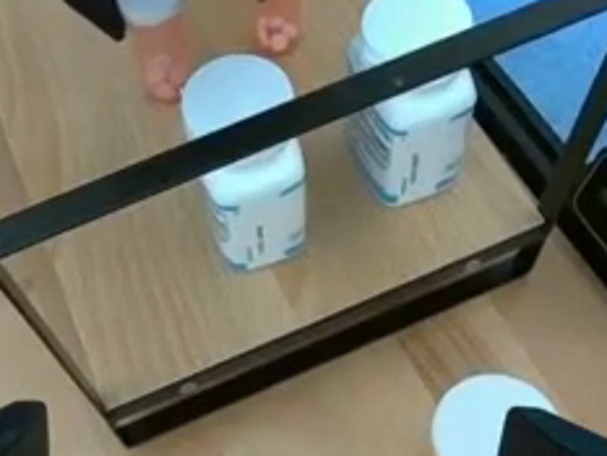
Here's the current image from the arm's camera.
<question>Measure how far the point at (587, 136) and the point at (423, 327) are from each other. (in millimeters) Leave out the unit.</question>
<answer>117</answer>
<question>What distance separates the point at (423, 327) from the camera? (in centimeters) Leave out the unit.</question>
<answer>39.3</answer>
